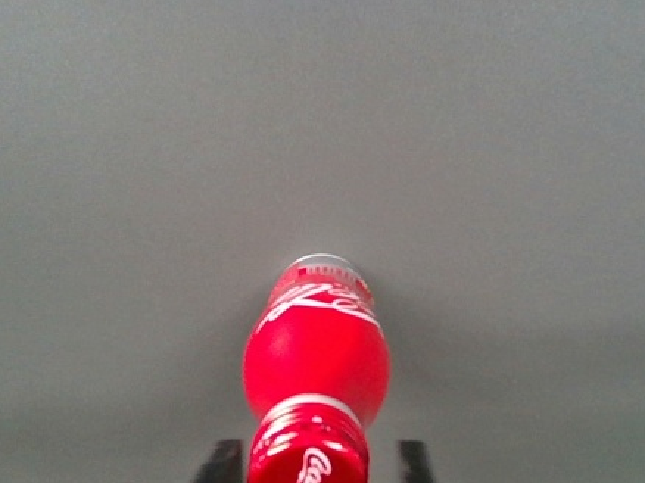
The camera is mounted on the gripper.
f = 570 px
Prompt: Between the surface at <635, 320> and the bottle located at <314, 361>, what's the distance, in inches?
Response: Approx. 9.0 in.

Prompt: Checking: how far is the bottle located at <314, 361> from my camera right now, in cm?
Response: Approx. 16.5 cm.

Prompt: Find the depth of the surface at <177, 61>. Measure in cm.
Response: Approx. 29.1 cm.

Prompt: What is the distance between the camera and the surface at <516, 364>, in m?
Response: Approx. 0.310 m.

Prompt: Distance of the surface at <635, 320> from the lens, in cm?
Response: Approx. 30.7 cm.

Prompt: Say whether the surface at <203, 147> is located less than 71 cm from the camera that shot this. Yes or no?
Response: Yes.

